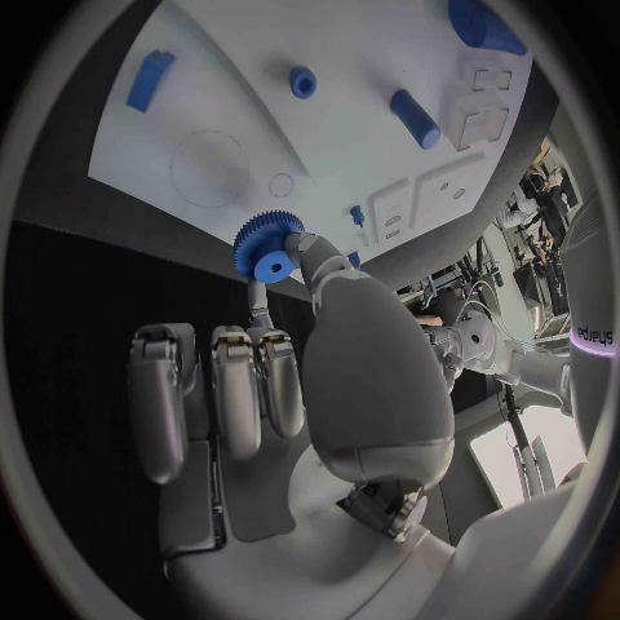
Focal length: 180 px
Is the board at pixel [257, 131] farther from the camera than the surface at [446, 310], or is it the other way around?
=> surface at [446, 310]
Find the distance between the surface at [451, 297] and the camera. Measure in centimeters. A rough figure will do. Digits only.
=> 129
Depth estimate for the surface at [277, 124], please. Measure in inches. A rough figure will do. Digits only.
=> 4
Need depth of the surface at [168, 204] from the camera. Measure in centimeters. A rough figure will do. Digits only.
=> 11
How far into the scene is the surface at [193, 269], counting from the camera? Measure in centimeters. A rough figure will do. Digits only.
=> 20
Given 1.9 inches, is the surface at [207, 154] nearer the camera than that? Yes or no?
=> No
